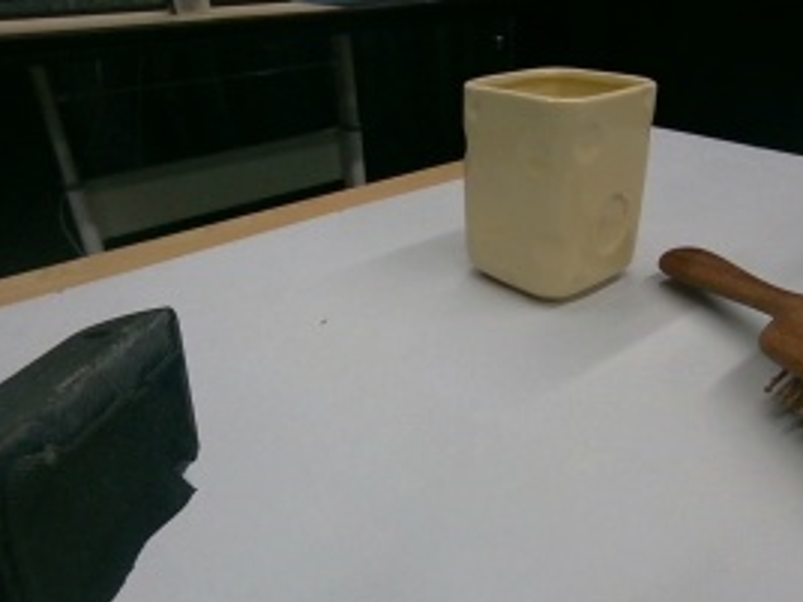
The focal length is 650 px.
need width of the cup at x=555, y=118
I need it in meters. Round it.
0.10 m, roughly.

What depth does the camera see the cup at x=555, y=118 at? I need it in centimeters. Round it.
The cup at x=555, y=118 sits about 31 cm away.

